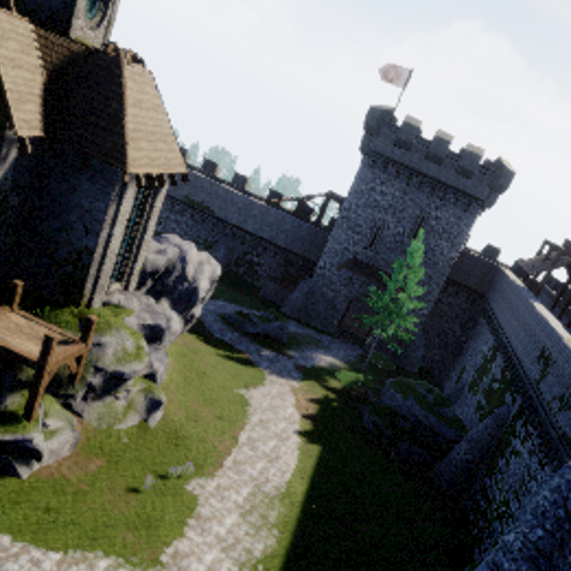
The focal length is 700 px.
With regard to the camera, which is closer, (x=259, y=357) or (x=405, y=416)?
(x=405, y=416)

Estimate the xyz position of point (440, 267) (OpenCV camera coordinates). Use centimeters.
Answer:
(1239, -98, 5751)

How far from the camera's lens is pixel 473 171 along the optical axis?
55225 millimetres

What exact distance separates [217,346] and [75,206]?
17.9 metres

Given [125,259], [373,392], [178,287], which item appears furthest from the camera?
[373,392]

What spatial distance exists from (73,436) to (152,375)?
18.3 feet

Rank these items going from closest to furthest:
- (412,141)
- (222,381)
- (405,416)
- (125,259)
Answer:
(125,259), (222,381), (405,416), (412,141)

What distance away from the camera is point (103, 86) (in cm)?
2787

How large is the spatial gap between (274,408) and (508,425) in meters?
12.5

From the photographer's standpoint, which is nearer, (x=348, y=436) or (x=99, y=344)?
(x=99, y=344)

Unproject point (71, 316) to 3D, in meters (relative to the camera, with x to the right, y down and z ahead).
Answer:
(-8.25, 1.34, 27.33)

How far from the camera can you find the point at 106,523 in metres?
22.3

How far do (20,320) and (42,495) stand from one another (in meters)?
6.60

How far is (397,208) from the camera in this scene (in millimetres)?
57529

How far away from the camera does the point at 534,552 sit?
15807mm

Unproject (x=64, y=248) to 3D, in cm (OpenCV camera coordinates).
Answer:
(-855, -121, 2810)

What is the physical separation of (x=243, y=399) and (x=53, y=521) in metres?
17.1

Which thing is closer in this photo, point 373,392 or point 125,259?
point 125,259

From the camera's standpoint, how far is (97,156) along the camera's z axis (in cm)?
2674

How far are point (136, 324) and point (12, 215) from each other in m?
6.69

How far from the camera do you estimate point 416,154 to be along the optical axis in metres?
56.3

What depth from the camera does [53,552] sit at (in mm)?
19935

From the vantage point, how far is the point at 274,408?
38.3 m
